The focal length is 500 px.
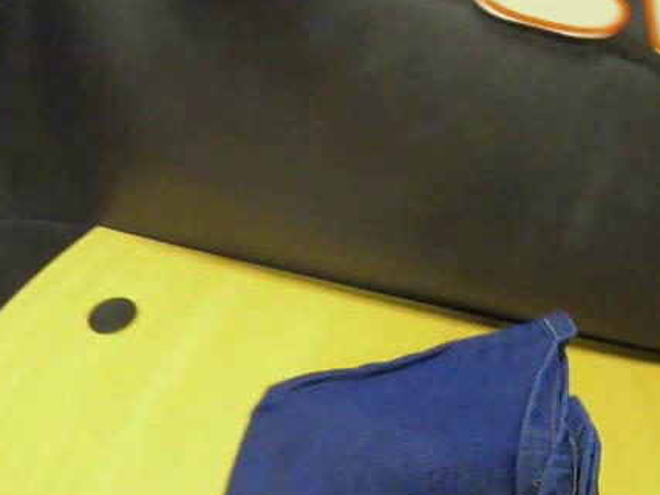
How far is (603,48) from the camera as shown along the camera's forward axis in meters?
0.298

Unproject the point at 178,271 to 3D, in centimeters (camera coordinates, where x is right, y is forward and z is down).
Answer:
(-17.4, 54.0, 2.3)

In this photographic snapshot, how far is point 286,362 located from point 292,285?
120mm

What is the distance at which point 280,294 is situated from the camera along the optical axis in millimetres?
505

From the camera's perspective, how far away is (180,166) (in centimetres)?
49.9

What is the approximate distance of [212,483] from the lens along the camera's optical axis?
29.7 centimetres

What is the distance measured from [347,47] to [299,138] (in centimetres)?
9.5

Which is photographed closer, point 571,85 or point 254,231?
point 571,85

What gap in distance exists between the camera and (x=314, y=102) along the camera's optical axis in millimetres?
407

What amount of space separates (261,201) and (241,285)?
0.101 meters

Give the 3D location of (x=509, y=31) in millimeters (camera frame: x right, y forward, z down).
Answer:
(110, 321, -184)

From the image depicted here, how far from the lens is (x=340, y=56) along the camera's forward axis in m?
0.381

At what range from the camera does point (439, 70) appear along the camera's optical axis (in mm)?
354

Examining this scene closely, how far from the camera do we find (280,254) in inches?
20.01

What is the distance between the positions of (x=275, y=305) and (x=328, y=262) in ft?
0.231

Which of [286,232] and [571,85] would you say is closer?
[571,85]

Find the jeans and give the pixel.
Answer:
(381,494)
